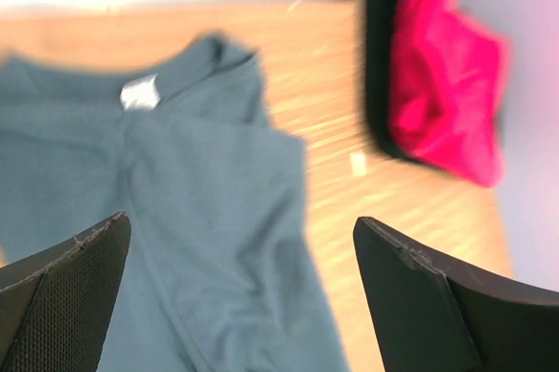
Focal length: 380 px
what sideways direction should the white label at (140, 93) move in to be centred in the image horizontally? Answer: right
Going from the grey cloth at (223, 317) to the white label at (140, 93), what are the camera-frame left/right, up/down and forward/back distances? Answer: 2.5 inches left, 7.3 inches up, 0.9 inches back
